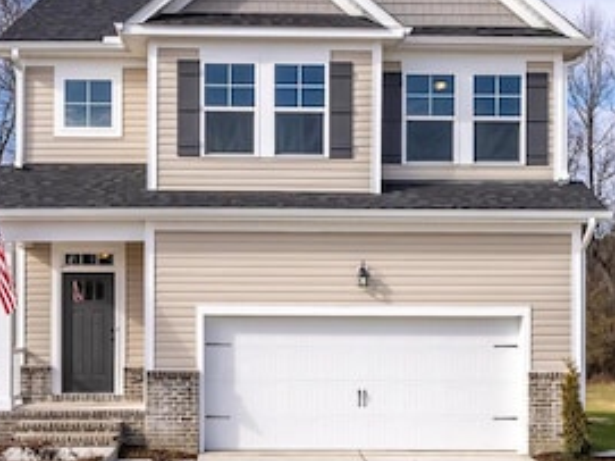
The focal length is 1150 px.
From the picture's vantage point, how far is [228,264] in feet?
56.8

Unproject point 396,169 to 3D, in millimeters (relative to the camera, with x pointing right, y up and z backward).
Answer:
(1412, 982, -18295)

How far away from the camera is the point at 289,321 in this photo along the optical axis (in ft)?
57.4

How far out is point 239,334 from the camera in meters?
17.5

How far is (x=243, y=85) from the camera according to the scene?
17.6 meters

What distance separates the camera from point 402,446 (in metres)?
17.6

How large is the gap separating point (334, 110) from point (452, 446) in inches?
212

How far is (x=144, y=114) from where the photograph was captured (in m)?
19.2

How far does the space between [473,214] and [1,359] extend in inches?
287

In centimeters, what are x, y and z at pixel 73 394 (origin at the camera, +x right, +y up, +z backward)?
(-371, -258, -1863)

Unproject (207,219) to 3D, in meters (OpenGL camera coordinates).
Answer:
(-1.48, 0.18, -17.14)

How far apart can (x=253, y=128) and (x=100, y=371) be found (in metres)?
4.68

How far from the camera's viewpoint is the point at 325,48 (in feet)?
57.5

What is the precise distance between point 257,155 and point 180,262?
2003 mm

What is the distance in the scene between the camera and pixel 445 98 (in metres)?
18.5

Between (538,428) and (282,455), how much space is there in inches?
151

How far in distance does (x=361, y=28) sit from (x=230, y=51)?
2048mm

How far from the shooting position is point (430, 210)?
17.0 m
